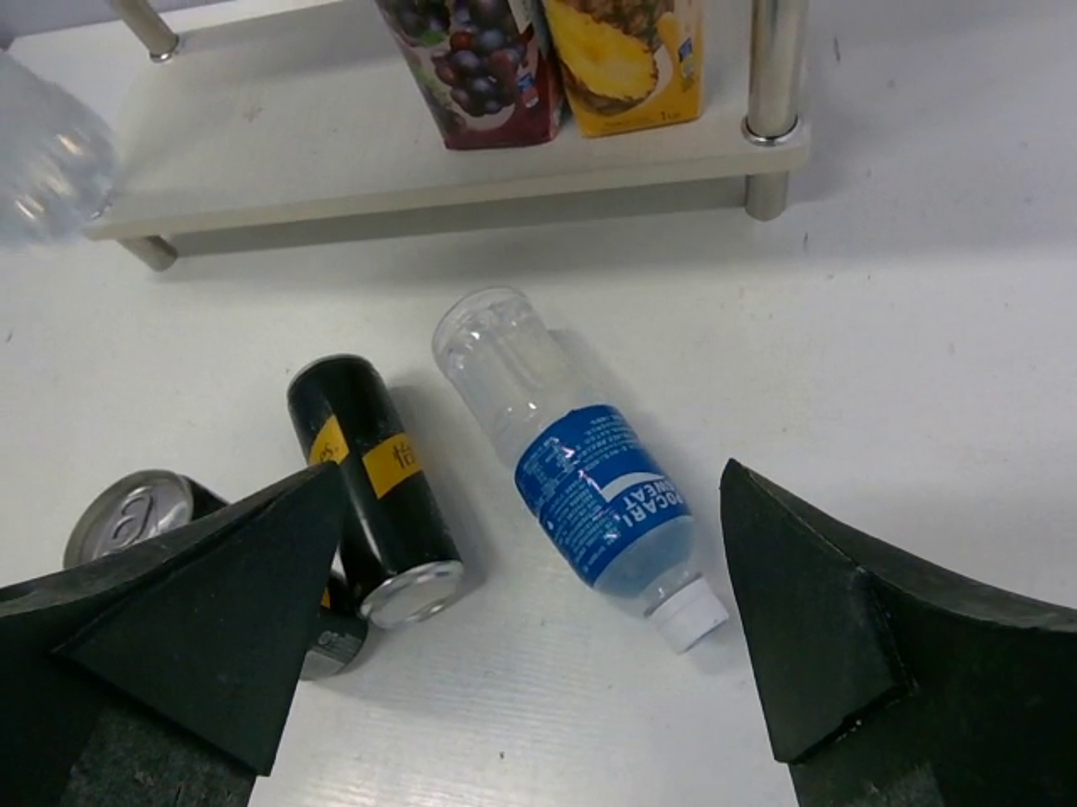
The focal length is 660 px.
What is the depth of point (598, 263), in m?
0.425
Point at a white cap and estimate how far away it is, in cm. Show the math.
Location: (694, 612)
Endpoints: (663, 635), (714, 597)
Size in the image = √((714 − 663)² + (635 − 597)²) = 64 px
True size ≈ 2.8 cm
Distance = focal length × true size / size in the image = 660 × 2.8 / 64 = 28.9 cm
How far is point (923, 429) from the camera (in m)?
0.335
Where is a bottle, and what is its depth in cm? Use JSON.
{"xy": [593, 486], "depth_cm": 29.7}
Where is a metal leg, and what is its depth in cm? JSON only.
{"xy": [152, 251], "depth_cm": 50.9}
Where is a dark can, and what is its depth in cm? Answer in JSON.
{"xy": [397, 550], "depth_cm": 31.9}
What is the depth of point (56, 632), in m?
0.065
